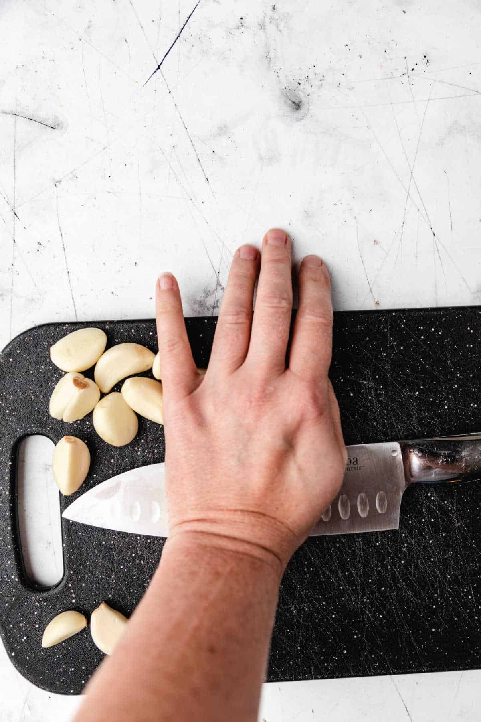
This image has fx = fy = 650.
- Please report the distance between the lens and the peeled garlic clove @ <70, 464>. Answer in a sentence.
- Relative to the camera, the peeled garlic clove @ <70, 464> sits at a depth of 35.8 cm.
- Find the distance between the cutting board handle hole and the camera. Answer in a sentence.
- The cutting board handle hole sits 38.0 cm from the camera.
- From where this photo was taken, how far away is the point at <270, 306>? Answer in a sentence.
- Looking through the camera, the point at <270, 306> is about 33.5 cm away.
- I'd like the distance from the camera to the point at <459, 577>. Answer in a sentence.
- In this image, the depth of the point at <459, 577> is roughly 36.7 cm.
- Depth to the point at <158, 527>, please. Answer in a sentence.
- The estimated depth of the point at <158, 527> from the camera is 35.7 cm.
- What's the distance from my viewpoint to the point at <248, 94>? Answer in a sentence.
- The distance from the camera to the point at <248, 94> comes out to 37.0 cm.
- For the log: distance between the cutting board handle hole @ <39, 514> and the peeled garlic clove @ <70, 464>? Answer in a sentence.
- Between the cutting board handle hole @ <39, 514> and the peeled garlic clove @ <70, 464>, the distance is 4.5 cm.
